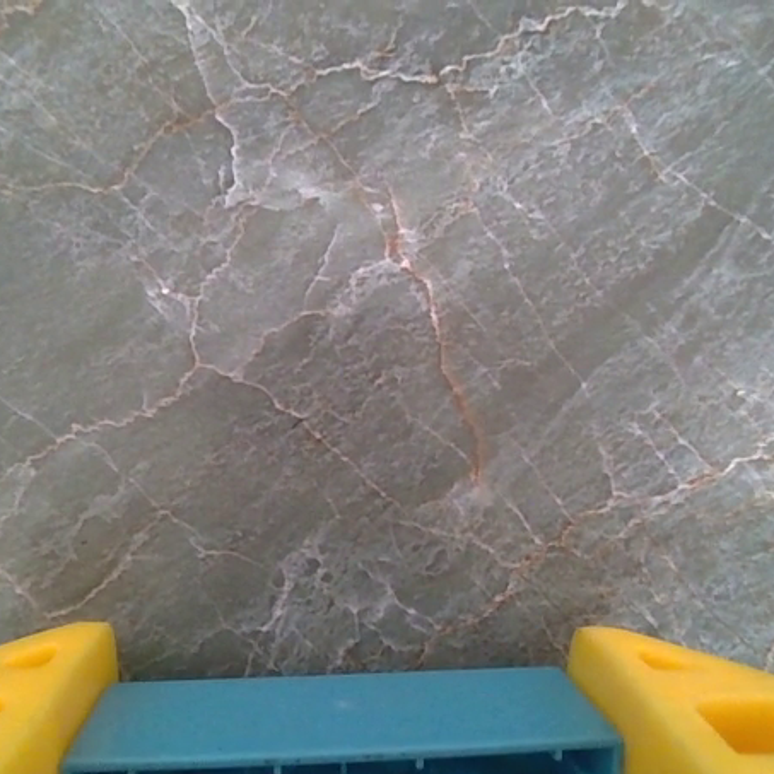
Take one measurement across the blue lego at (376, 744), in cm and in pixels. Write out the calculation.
Actual size ≈ 6.2 cm
Opposite edges: (74, 744), (621, 744)
Size in the image = 621 - 74 = 547 px
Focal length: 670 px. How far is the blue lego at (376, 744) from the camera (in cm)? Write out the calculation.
Distance from the camera = focal length × actual size / size in the image = 670 × 6.2 / 547 = 7.6 cm
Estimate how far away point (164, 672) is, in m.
0.097
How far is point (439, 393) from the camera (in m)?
0.097
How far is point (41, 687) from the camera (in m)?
0.074
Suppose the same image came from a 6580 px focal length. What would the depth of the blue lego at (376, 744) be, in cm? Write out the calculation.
Distance from the camera = focal length × actual size / size in the image = 6580 × 6.2 / 547 = 74.6 cm
